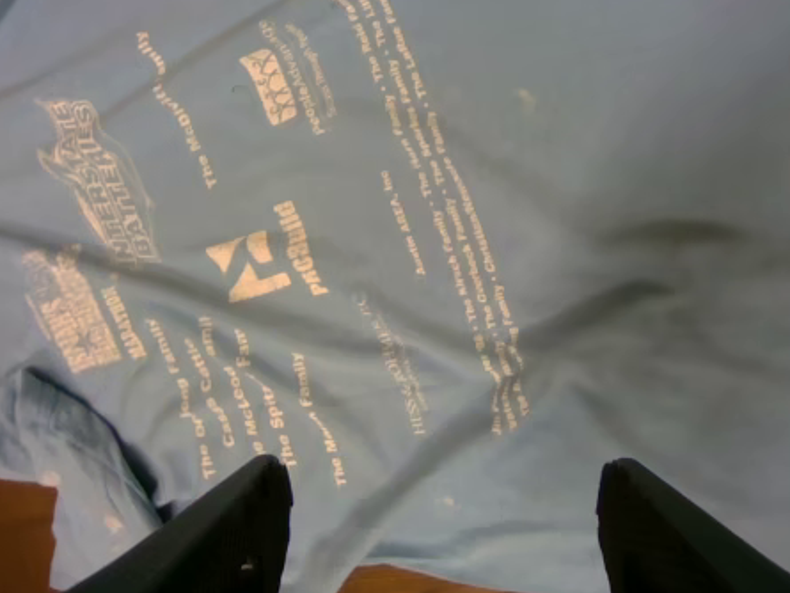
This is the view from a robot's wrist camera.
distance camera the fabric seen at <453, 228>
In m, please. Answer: 0.283 m.
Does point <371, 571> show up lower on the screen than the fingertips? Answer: Yes.
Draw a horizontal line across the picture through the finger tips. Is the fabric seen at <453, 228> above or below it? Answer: Above.
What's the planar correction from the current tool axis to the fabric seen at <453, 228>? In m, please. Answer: 0.004 m right, then 0.025 m down.
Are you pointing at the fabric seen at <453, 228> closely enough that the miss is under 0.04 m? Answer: Yes.
